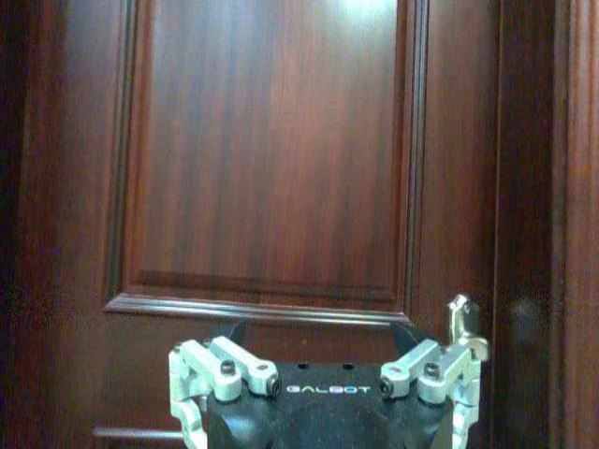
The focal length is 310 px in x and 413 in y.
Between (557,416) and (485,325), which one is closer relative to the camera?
(557,416)

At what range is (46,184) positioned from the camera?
1.499 feet

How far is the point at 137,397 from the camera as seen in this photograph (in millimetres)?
451

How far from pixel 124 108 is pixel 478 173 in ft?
1.84

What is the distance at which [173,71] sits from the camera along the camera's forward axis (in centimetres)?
48.2

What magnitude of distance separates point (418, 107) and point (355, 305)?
0.26m

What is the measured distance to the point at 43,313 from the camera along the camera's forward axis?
449mm

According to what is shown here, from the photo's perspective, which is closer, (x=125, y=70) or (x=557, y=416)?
(x=557, y=416)

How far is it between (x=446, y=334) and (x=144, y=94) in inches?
21.60

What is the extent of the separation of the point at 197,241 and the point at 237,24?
10.51 inches

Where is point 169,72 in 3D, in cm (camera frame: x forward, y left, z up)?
(48.2, 21.5, 18.1)

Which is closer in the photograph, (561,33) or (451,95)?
(561,33)

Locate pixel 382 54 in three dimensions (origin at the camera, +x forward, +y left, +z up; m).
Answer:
(0.491, -0.123, 0.205)

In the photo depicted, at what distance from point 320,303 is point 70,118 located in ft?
1.44

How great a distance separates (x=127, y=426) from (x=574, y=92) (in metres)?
0.69

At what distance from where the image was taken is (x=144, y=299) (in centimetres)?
46.0

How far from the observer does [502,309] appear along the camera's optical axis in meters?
0.45

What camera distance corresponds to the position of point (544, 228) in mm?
399

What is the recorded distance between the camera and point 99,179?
1.517ft

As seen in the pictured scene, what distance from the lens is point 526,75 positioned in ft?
1.44

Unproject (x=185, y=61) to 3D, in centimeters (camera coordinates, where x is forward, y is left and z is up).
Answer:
(48.4, 19.0, 19.5)
